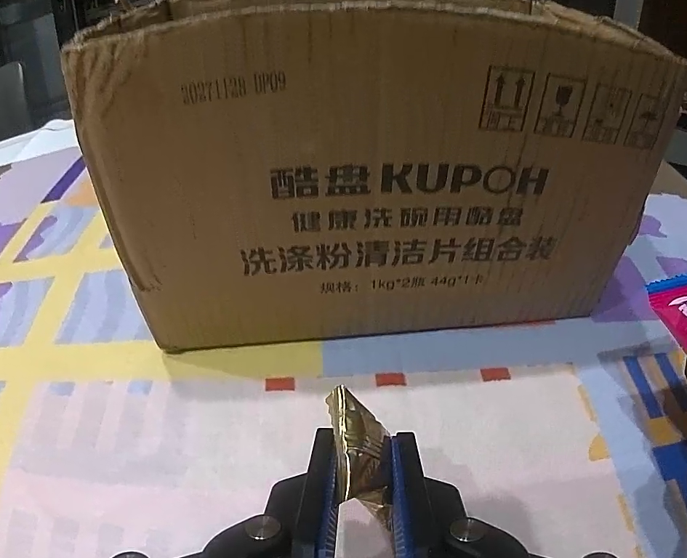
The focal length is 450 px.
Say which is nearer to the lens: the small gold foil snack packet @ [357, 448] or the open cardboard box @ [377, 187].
the small gold foil snack packet
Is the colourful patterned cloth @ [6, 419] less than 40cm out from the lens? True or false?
true
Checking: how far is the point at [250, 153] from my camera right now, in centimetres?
14.2cm
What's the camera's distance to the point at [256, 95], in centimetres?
12.9cm
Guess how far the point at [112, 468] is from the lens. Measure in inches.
6.3in
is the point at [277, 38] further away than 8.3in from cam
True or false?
false
